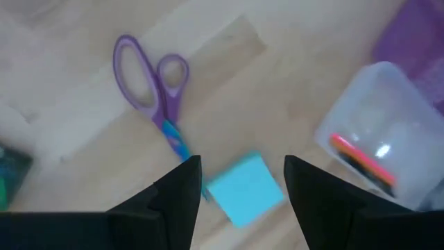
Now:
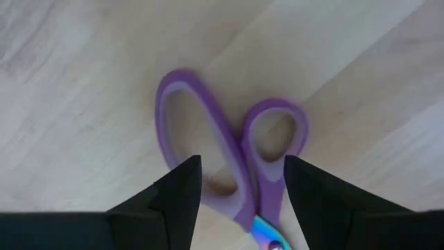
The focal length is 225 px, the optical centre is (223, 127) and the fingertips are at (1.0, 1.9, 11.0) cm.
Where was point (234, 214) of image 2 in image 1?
[151, 116]
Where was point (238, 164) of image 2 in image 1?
[156, 88]
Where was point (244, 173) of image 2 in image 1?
[158, 93]
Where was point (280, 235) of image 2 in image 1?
[180, 134]
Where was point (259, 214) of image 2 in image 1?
[167, 118]
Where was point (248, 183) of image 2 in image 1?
[160, 98]
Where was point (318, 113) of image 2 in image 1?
[195, 64]
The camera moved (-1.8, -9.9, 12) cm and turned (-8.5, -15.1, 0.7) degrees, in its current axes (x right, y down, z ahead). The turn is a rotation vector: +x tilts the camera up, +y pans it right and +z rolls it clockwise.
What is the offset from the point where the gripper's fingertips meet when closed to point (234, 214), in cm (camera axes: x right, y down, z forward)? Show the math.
Match in image 1: (151, 116)
Lens distortion: small
Corrected for the turn = (151, 116) rotated by (8.5, 15.1, -0.7) degrees = (212, 84)
Parallax in y = 84 - 214 = -130 px
Pixels from centre = 84 - 127 = -43 px
Depth = (focal length · move down - pixels from centre · move ahead) / parallax = (225 · (-9.9) - (-43) · 12) / (-130) = (-2227.5 - (-516)) / (-130) = -1711.5 / (-130) = 13.2 cm
Right of the camera = (x - centre x) · depth / focal length = (234 - 223) · 13.2 / 225 = 0.6 cm
Down from the camera = (y - centre y) · depth / focal length = (214 - 127) · 13.2 / 225 = 5.1 cm
From the fingertips = (right, down, depth) - fingertips = (0.6, 5.1, 13.2) - (1.0, 1.9, 11.0) = (-0.4, 3.2, 2.2) cm
Is that point where the fingertips would close? no
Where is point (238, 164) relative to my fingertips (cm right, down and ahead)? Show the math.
Match in image 1: (156, 88)
Lens distortion: small
Corrected for the turn = (156, 88) rotated by (8.5, 15.1, -0.7) degrees = (215, 55)
Parallax in y = 55 - 164 = -109 px
Pixels from centre = 55 - 127 = -72 px
Depth = (focal length · move down - pixels from centre · move ahead) / parallax = (225 · (-9.9) - (-72) · 12) / (-109) = (-2227.5 - (-864)) / (-109) = -1363.5 / (-109) = 12.5 cm
Right of the camera = (x - centre x) · depth / focal length = (238 - 223) · 12.5 / 225 = 0.8 cm
Down from the camera = (y - centre y) · depth / focal length = (164 - 127) · 12.5 / 225 = 2.1 cm
From the fingertips = (right, down, depth) - fingertips = (0.8, 2.1, 12.5) - (1.0, 1.9, 11.0) = (-0.2, 0.2, 1.5) cm
Is that point where the fingertips would close? maybe
